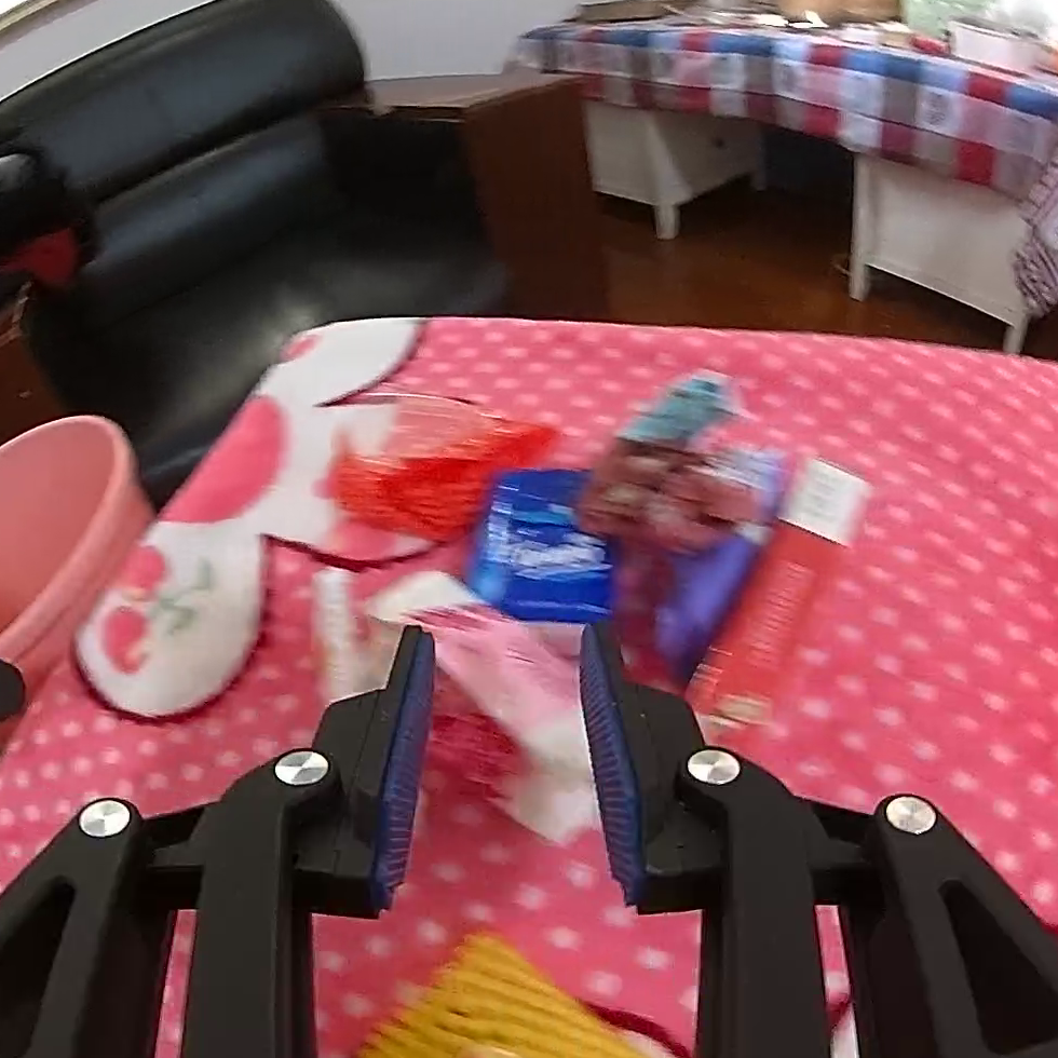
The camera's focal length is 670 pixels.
[INFO] the blue tissue pack at (534, 566) width estimate: 2 in
[INFO] the blue tissue pack at (534, 566) distance from lens: 9 in
[INFO] the pink polka-dot blanket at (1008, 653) depth estimate: 7 in
[INFO] Euclidean distance the pink bucket at (13, 556) to the blue tissue pack at (534, 566): 16 in
